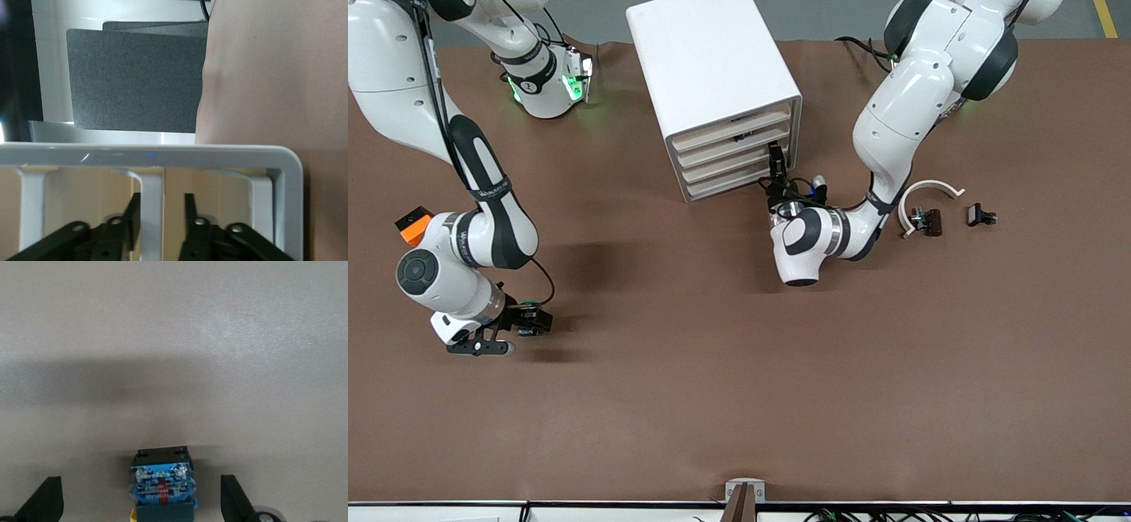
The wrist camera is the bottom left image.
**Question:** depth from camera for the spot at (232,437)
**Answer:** 0.175m

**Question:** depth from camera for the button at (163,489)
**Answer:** 0.152m

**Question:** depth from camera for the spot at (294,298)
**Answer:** 0.164m

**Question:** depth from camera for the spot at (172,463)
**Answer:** 0.153m

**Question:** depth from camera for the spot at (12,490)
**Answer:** 0.178m

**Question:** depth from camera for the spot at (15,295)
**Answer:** 0.163m

